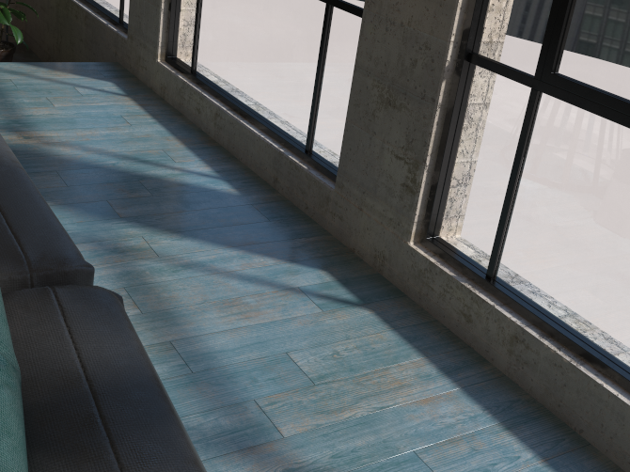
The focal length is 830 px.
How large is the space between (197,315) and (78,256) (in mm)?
1199

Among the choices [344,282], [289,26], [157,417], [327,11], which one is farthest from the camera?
[289,26]

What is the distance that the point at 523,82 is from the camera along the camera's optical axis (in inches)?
91.4

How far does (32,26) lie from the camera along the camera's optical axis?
651 centimetres

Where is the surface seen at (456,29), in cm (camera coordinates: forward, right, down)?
(246, 42, -62)

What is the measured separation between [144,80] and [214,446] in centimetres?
303

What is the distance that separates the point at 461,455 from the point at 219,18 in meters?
2.53

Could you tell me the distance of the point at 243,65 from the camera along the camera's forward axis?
3747 millimetres

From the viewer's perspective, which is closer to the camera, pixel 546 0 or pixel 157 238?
pixel 546 0

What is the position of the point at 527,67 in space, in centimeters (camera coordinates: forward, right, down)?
(231, 60, -47)

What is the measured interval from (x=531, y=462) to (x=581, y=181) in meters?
0.73

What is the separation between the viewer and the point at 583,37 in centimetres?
214

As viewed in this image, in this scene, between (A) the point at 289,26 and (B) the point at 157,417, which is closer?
(B) the point at 157,417

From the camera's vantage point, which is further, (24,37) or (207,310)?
(24,37)

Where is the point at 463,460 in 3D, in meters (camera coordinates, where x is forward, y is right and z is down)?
(2.07, 0.36, 0.55)

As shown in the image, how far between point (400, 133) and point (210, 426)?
1170 millimetres

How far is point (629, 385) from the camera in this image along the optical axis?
212 cm

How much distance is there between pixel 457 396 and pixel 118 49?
340 centimetres

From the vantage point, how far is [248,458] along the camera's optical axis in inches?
77.4

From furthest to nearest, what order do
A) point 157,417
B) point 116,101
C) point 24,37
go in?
point 24,37
point 116,101
point 157,417

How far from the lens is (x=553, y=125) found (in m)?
2.26

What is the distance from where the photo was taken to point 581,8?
6.99ft

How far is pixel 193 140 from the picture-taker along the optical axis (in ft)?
12.7
